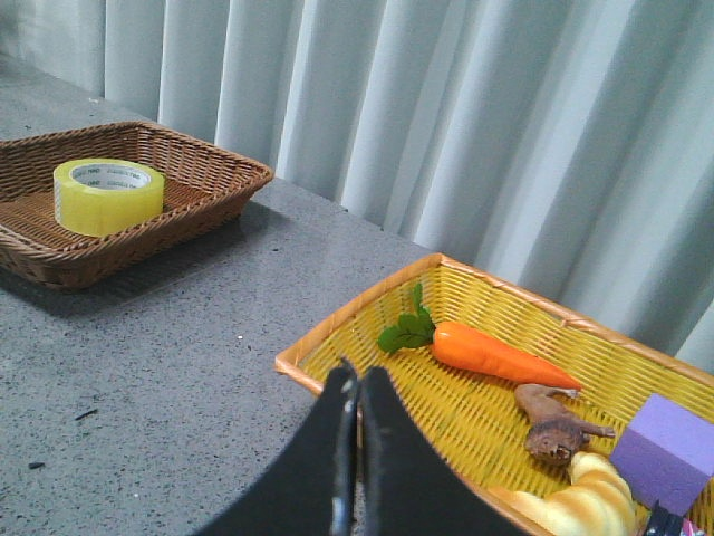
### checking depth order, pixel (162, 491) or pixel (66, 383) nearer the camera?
pixel (162, 491)

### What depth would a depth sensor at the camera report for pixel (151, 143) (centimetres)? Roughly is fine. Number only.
77

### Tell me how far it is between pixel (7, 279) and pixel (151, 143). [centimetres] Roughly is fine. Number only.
32

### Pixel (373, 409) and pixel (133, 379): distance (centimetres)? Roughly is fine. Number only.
39

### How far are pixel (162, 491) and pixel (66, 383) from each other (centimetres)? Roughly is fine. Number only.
13

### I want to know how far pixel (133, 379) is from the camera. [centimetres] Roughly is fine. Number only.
43

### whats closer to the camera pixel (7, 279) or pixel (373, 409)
pixel (373, 409)

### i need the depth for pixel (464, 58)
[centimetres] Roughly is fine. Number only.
70

